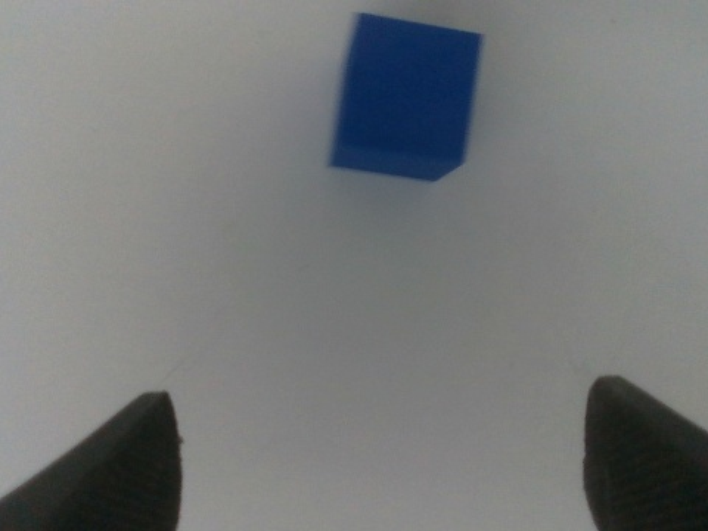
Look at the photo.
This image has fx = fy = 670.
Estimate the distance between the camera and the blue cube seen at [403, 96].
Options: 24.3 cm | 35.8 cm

24.3 cm

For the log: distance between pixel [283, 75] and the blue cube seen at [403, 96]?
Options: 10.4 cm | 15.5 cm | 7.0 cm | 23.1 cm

7.0 cm

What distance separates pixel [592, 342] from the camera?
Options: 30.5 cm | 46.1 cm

30.5 cm

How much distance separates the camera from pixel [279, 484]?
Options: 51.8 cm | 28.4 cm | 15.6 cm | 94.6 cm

28.4 cm

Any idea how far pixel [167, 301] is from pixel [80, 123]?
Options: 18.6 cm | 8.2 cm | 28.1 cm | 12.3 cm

8.2 cm

